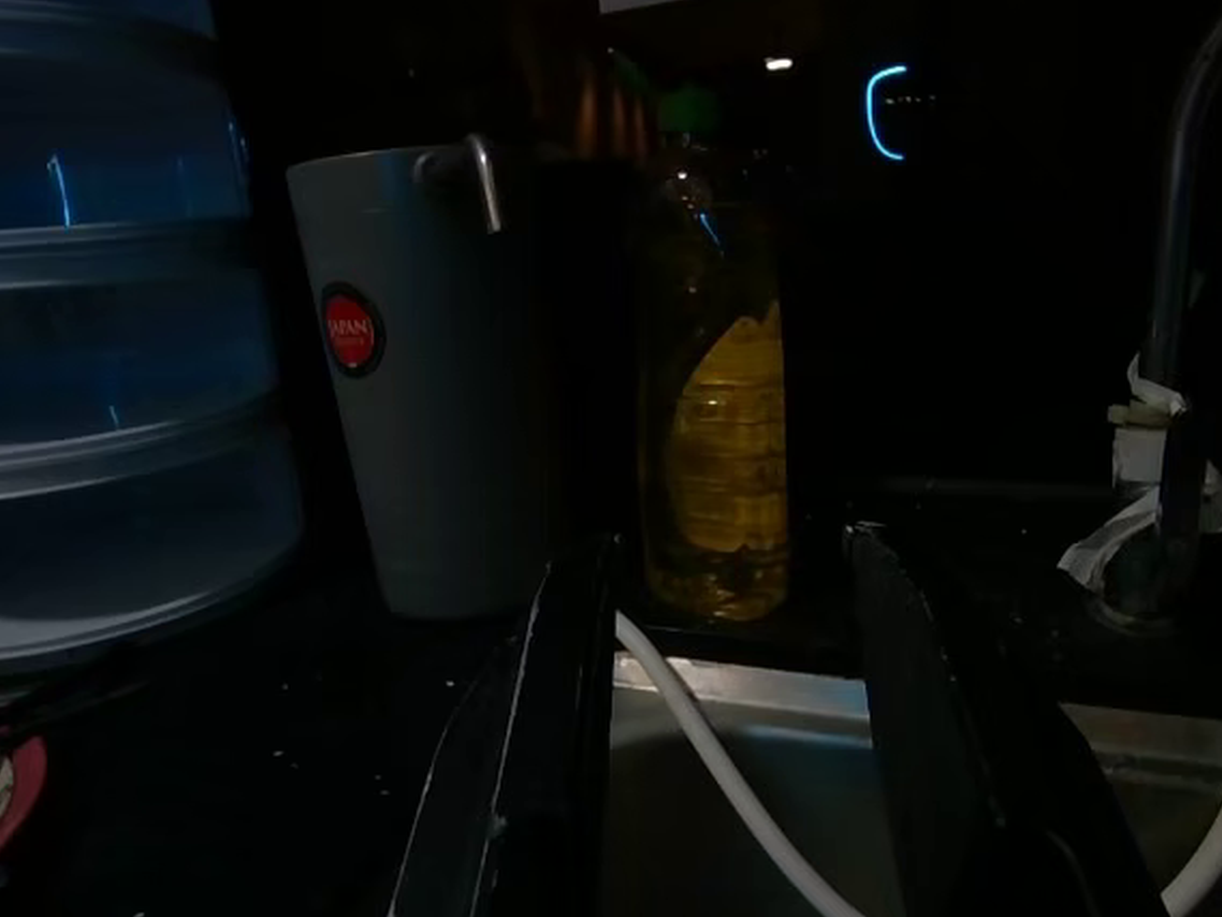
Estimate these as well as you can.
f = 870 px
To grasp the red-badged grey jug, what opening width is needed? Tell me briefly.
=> Probably around 10.9 cm.
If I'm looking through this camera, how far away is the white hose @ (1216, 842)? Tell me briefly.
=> I'd say 34.5 cm.
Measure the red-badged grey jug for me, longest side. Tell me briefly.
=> About 24.1 cm.
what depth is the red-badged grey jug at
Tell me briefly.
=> Roughly 42.3 cm from the viewpoint.
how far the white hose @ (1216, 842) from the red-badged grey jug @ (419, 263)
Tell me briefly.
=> Estimated: 42.6 cm.
